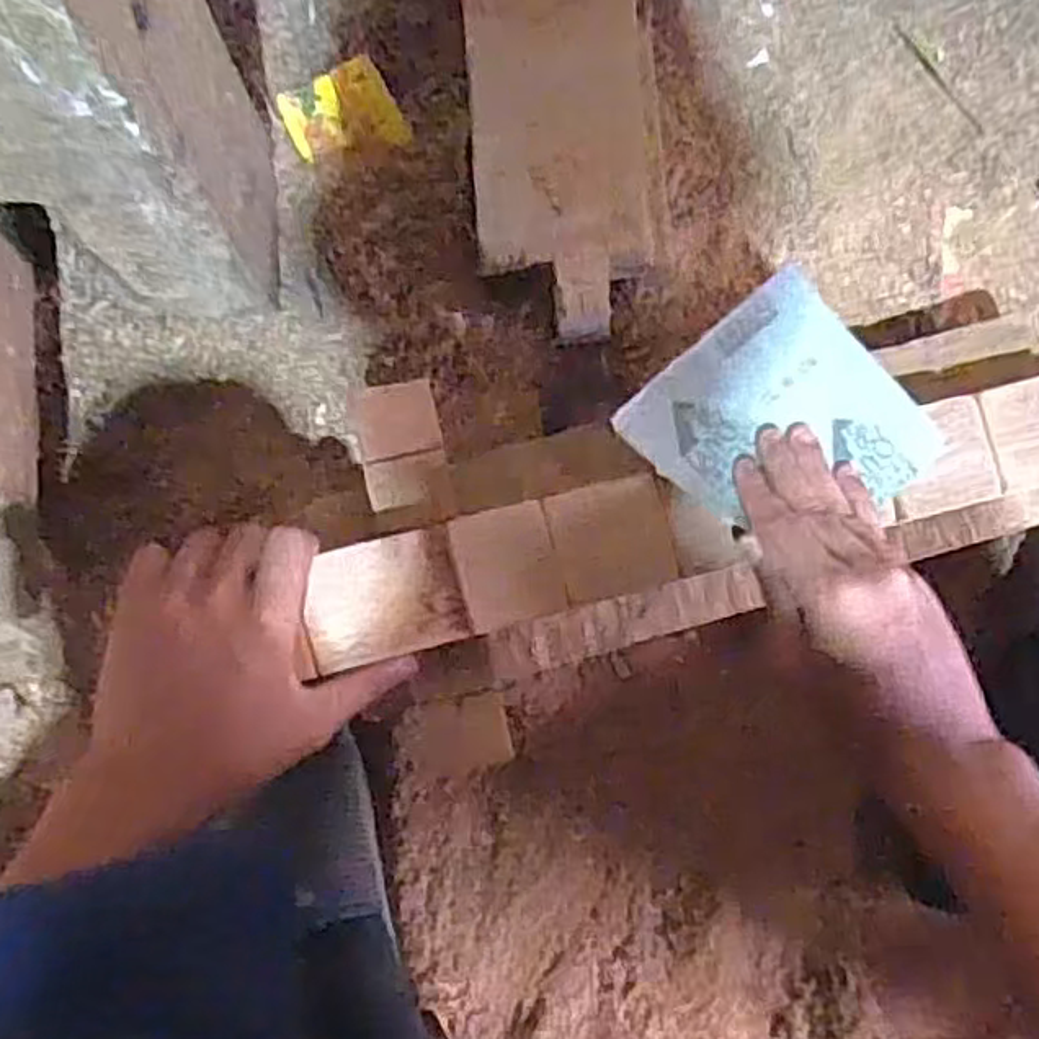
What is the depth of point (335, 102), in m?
0.57
